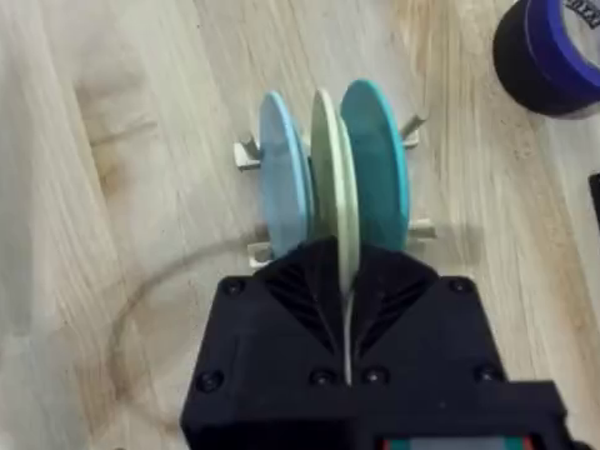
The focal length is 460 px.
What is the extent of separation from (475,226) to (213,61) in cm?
22.1

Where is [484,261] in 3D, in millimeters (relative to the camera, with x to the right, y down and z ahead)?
(135, 27, 325)

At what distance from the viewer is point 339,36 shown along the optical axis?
12.76 inches

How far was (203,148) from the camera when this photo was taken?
0.32 m

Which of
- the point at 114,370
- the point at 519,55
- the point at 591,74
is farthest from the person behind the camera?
the point at 114,370

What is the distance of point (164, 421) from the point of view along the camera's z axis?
320mm

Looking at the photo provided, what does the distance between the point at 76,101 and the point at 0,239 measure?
0.10 metres

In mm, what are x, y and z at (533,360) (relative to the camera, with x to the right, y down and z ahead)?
(173, 101, 326)

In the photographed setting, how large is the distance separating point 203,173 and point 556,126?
0.861 feet

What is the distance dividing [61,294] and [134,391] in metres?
0.08

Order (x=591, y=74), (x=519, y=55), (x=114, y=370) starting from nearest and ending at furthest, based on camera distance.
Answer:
(x=591, y=74)
(x=519, y=55)
(x=114, y=370)

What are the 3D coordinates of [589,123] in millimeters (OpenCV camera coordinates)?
(220, -78, 328)

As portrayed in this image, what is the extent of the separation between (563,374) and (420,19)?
284 millimetres

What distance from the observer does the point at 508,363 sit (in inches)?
12.79

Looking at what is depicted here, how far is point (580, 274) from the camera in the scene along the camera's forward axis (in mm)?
327

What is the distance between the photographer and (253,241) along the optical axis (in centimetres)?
32.2

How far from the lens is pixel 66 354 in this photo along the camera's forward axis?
1.046 ft

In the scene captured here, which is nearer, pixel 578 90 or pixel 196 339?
pixel 578 90

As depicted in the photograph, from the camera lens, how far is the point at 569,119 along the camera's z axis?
327mm

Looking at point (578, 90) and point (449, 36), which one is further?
point (449, 36)

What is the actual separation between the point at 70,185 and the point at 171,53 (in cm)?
11.2

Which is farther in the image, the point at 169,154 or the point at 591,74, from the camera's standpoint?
the point at 169,154

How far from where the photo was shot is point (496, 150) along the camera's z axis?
12.85 inches
